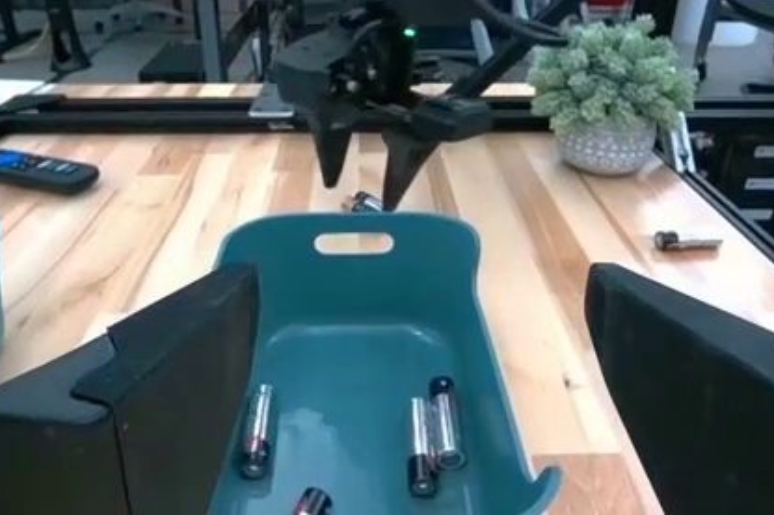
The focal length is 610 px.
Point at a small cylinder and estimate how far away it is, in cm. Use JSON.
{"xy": [257, 422], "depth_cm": 30.6}
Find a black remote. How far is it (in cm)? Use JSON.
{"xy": [13, 168], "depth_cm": 56.7}
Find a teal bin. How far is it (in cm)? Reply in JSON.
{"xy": [373, 326], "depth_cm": 38.3}
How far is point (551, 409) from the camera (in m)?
0.331
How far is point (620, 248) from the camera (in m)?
0.480
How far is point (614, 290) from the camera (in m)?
0.095
